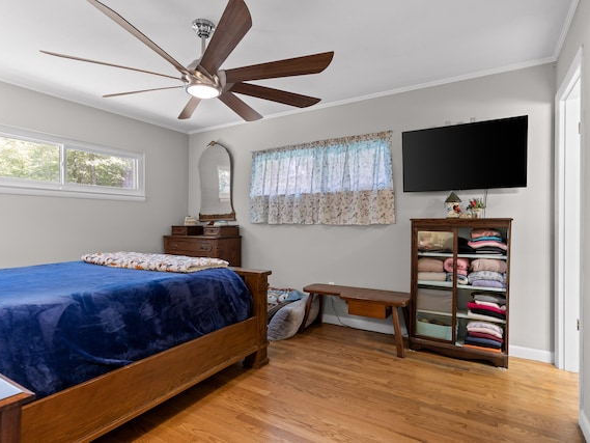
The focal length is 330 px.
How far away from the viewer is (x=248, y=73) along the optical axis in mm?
2067

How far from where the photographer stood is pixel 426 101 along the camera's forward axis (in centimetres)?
334

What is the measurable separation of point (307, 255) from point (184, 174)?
2.40 metres

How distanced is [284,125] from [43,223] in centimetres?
288

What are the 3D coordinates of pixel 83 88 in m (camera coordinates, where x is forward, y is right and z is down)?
(3.40, -2.17, -1.36)

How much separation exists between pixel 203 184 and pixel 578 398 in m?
4.55

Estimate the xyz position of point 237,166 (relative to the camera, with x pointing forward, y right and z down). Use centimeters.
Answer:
(462, -79, -76)

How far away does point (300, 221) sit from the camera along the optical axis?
4.04 m

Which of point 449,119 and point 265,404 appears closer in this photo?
point 265,404

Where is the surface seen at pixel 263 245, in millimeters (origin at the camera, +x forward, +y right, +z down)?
(4389, -410, 314)

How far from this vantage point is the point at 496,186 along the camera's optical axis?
289 cm

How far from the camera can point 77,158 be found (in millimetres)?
3812

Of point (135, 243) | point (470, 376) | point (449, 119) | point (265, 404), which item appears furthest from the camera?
point (135, 243)

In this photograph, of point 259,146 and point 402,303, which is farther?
point 259,146

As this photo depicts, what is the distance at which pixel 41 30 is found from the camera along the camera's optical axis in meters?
2.38

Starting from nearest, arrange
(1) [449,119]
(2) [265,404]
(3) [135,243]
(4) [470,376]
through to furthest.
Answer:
(2) [265,404], (4) [470,376], (1) [449,119], (3) [135,243]

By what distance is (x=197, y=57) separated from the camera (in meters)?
2.80

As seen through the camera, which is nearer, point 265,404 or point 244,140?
point 265,404

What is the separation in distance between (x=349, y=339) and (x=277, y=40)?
277cm

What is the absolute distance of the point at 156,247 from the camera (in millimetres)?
4643

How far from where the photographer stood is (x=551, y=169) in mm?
2797

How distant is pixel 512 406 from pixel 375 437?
1.01 m

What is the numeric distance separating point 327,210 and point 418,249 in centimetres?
117
